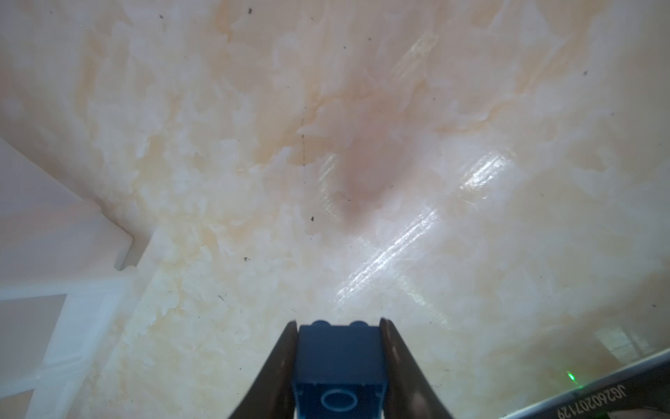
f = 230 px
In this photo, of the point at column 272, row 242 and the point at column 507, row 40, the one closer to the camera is the point at column 507, row 40.
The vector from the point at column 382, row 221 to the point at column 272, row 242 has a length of 7.6 centimeters.
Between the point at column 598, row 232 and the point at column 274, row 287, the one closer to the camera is the point at column 598, row 232.
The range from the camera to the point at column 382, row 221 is 14.3 centimeters.
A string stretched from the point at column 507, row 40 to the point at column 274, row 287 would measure 19.0 centimeters.
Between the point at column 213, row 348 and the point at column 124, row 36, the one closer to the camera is the point at column 124, row 36.
